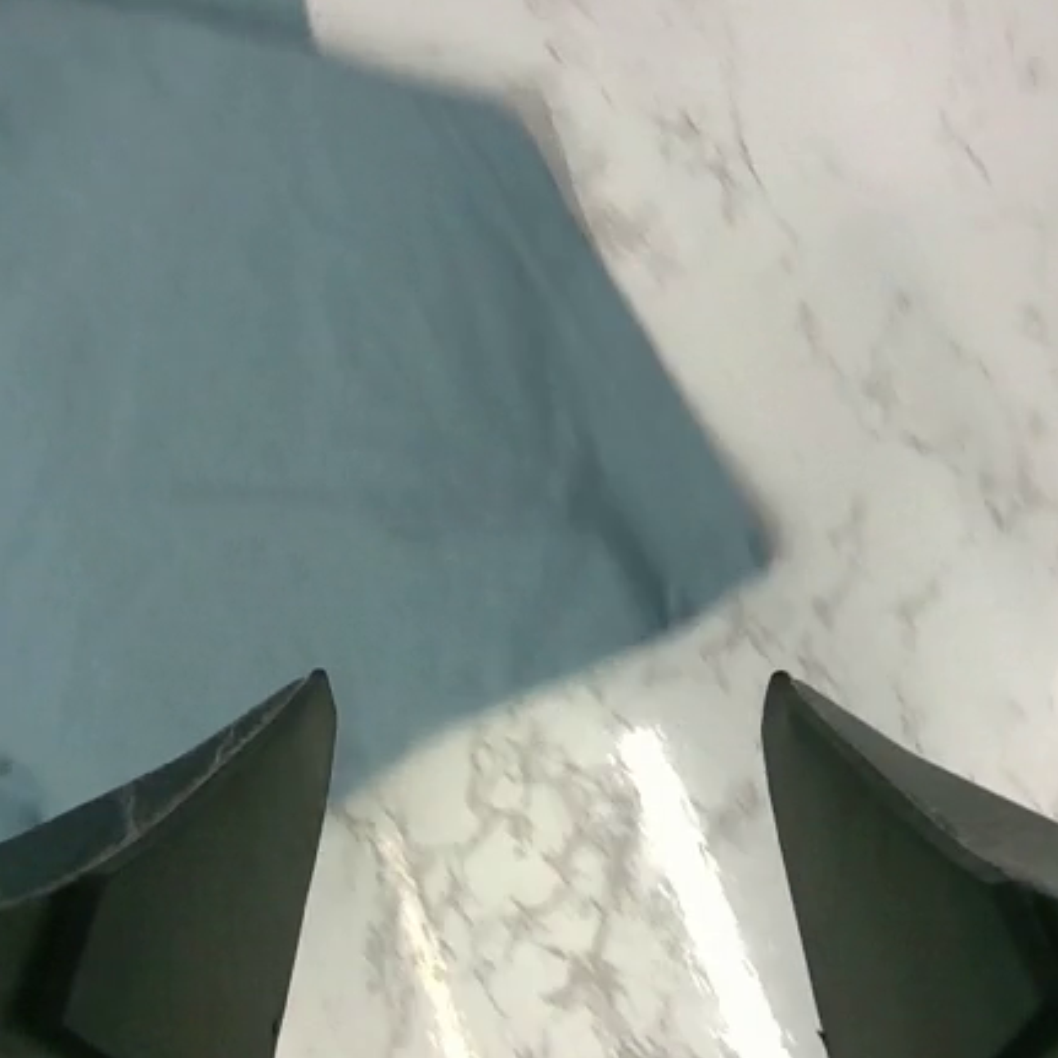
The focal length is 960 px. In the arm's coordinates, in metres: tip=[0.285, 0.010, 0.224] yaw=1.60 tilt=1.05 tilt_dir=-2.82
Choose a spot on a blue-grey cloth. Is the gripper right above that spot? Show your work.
Blue-grey cloth: at (214, 364)
Where the gripper would land: (817, 688)
Offset right in the picture ≈ -0.266 m
Offset up in the picture ≈ 0.151 m
Picture right, in the arm's axes = (cos(yaw), sin(yaw)) = (cos(1.60), sin(1.60)) = (-0.029, 1.000)
Picture up, in the arm's axes = (-sin(yaw), cos(yaw)) = (-1.000, -0.029)
Move = offset right × picture right + offset up × picture up = -0.266 × (-0.029, 1.000) + 0.151 × (-1.000, -0.029) = (-0.143, -0.270) m
New position = tip + move = (0.285, 0.010) + (-0.143, -0.270) = (0.142, -0.260) m
Length of the move = √((-0.143)² + (-0.270)²) = 0.306 m
Lined up (within 0.02 m)? 0.306 ≥ 0.02, so no
